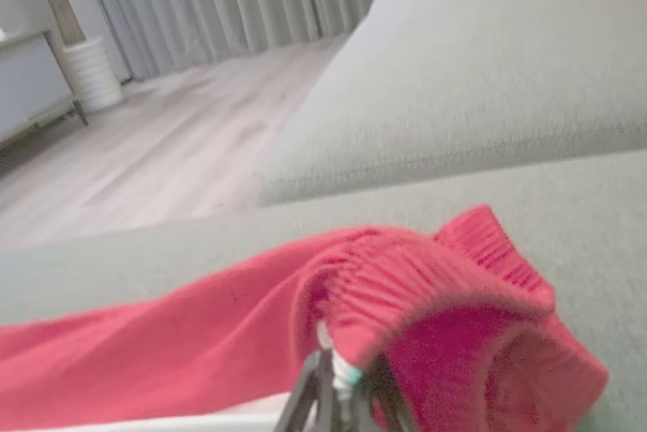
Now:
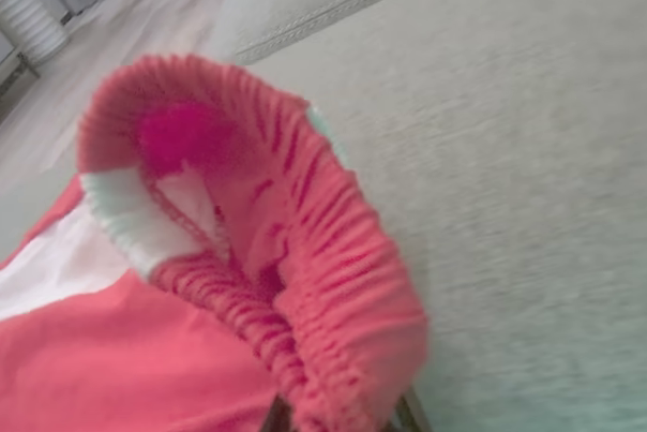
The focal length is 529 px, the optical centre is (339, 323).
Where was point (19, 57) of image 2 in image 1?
[75, 103]
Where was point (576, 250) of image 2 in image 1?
hidden
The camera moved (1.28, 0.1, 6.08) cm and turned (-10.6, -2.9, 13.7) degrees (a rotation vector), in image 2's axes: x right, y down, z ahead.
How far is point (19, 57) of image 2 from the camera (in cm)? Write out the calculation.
Same point in image 1: (75, 103)
Lens distortion: small
With the camera's turn undone = (75, 103) rotated by (10.6, 2.9, -13.7) degrees = (27, 60)
Disparity in x = 27 - 19 = 8 px, too small to triangulate
Estimated depth ≈ 256.2 cm
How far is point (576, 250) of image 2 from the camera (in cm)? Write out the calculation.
Same point in image 1: hidden, so can't triangulate
Estimated depth ≈ 11.0 cm
